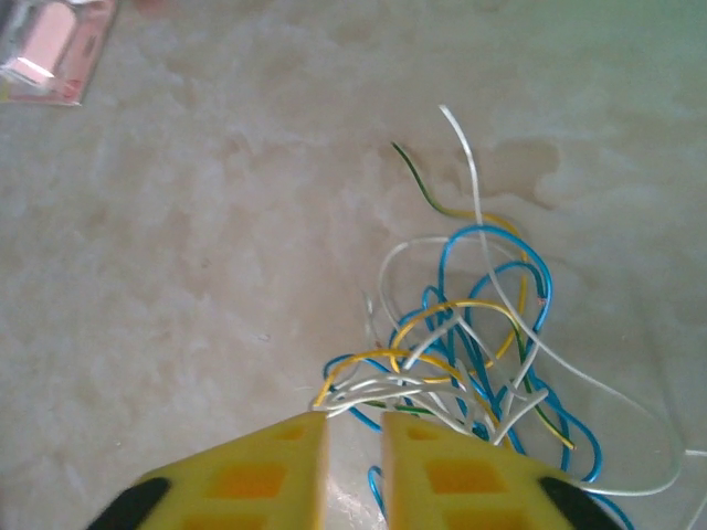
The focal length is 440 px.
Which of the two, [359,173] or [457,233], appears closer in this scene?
[457,233]

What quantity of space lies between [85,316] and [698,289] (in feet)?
1.003

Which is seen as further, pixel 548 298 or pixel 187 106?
pixel 187 106

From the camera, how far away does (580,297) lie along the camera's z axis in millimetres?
149

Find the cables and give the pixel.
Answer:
(475, 331)

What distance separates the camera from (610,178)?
15.3 cm

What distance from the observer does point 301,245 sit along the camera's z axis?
0.206 metres

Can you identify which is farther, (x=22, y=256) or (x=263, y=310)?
(x=22, y=256)

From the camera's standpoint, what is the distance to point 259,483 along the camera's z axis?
0.230 ft

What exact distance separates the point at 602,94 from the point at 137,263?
0.249m

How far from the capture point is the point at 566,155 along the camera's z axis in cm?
16.1

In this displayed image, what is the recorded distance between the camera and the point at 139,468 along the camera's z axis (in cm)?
22.0

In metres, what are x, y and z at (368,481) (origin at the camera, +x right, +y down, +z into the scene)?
(0.006, 0.082, 0.167)

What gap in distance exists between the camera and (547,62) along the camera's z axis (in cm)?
17.2

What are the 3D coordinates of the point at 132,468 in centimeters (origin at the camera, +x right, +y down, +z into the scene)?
(-11.5, 10.3, 22.2)

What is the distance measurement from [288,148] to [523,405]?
16.1 cm

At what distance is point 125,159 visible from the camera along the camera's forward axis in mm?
285

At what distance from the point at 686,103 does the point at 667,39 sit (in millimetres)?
27
